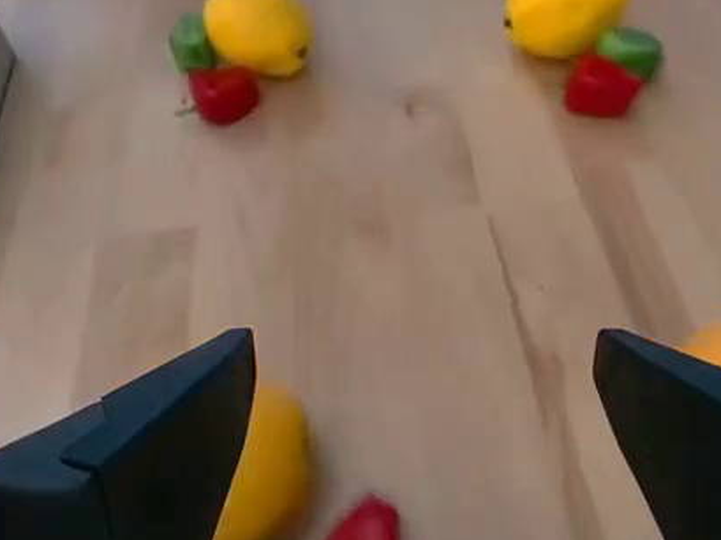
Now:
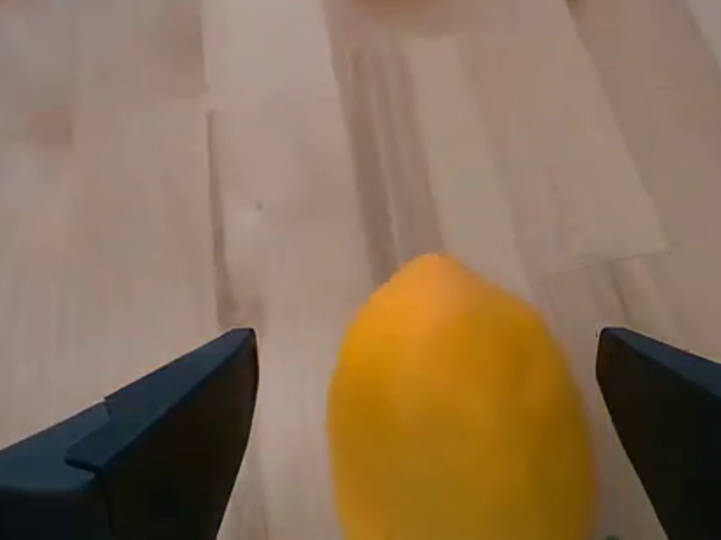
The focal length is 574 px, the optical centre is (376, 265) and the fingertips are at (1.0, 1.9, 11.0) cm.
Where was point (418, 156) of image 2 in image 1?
[656, 253]
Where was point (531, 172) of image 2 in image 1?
out of view
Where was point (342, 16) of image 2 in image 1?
[574, 146]
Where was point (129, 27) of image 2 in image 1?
[414, 153]
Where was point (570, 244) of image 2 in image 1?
out of view
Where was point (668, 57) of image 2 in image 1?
out of view
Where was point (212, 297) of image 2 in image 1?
[521, 354]
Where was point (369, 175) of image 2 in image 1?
[621, 267]
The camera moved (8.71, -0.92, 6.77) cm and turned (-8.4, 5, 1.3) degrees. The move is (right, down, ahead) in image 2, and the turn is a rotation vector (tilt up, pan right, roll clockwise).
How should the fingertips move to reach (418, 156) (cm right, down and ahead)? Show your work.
Same point in image 1: (656, 253)
Lens distortion: small
Without the rotation = (656, 253) rotated by (8.4, -5, -1.3) degrees = (599, 164)
Parallax in x = 599 - 418 = 181 px
Pixels from centre = 599 - 376 = 223 px
Depth = (focal length · move right - pixels from centre · move ahead) / parallax = (574 · 8.71 - 223 · 6.77) / 181 = (4999.54 - 1509.71) / 181 = 3489.83 / 181 = 19.3 cm
Right of the camera = (x - centre x) · depth / focal length = (418 - 376) · 19.3 / 574 = 1.4 cm
Down from the camera = (y - centre y) · depth / focal length = (156 - 265) · 19.3 / 574 = -3.7 cm
Offset = (right, down, depth) - fingertips = (1.4, -3.7, 19.3) - (1.0, 1.9, 11.0) = (0.4, -5.6, 8.3) cm
Between the fingers? no
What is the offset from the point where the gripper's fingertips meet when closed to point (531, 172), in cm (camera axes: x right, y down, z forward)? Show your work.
Same point in image 1: out of view, so can't triangulate
Depth by eye ≈ 18.9 cm
Right of the camera = (x - centre x) · depth / focal length = (531 - 376) · 18.9 / 574 = 5.1 cm
Down from the camera = (y - centre y) · depth / focal length = (172 - 265) · 18.9 / 574 = -3.1 cm
Offset = (right, down, depth) - fingertips = (5.1, -3.1, 18.9) - (1.0, 1.9, 11.0) = (4.1, -5.0, 7.9) cm
Between the fingers? no
